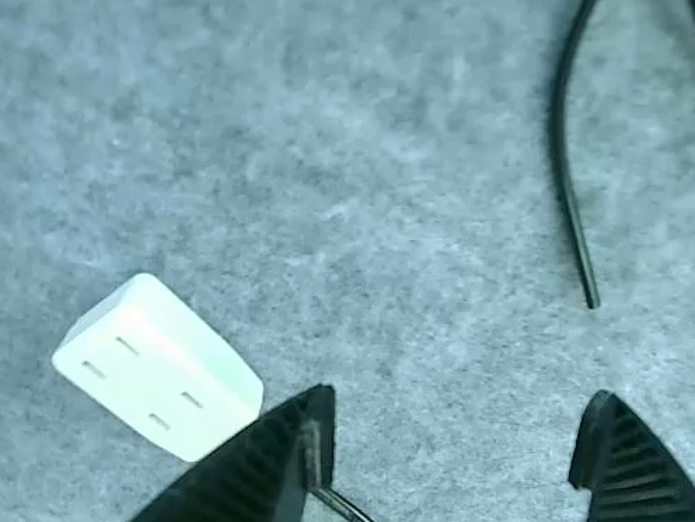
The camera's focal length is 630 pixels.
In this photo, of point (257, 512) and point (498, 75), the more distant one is point (498, 75).
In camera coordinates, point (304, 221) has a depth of 165 mm.
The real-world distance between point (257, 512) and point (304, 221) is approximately 87 mm.
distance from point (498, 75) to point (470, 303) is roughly 60 mm
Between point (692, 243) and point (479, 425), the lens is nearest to point (692, 243).
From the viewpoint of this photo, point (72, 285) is 176 mm away.
